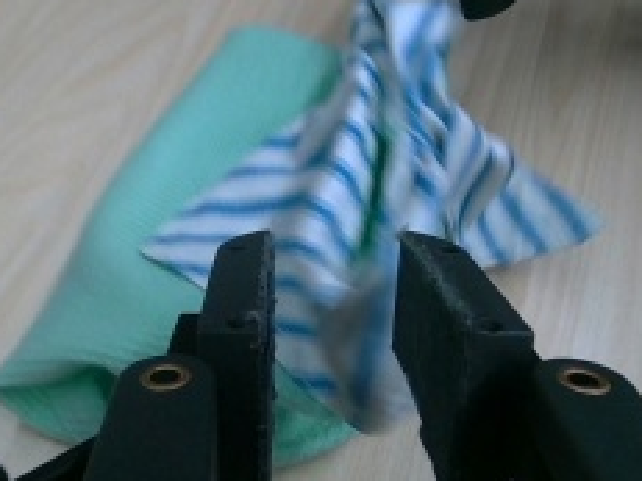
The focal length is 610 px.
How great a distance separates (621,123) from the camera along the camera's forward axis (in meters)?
0.266

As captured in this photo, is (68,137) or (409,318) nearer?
(409,318)

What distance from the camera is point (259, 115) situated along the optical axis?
0.237 metres

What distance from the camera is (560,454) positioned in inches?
2.43

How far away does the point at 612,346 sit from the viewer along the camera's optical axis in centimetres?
20.4

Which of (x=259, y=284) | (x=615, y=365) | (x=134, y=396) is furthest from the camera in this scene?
(x=615, y=365)

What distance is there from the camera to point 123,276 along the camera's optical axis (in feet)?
0.617

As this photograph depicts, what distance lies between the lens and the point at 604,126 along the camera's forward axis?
264 millimetres

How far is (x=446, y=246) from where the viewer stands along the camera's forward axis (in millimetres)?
99

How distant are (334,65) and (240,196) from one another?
3.30 inches

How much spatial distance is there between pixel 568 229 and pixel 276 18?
0.527 feet

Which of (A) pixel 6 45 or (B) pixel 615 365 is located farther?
(A) pixel 6 45

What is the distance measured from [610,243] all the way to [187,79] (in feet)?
0.583

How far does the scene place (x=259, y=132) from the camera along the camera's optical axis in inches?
9.10

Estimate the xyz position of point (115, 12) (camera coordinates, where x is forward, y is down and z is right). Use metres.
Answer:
(0.270, -0.104, -0.094)

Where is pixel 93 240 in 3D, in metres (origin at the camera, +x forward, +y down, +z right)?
(0.196, 0.000, -0.076)

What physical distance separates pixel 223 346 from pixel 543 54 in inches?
10.29

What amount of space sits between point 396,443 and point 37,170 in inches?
6.14

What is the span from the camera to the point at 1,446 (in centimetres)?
16.1

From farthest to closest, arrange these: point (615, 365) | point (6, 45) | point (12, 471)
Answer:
point (6, 45), point (615, 365), point (12, 471)

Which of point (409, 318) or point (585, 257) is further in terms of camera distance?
point (585, 257)

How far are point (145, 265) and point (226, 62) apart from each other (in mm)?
105

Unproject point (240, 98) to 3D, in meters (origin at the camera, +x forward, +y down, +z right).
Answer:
(0.241, -0.057, -0.033)
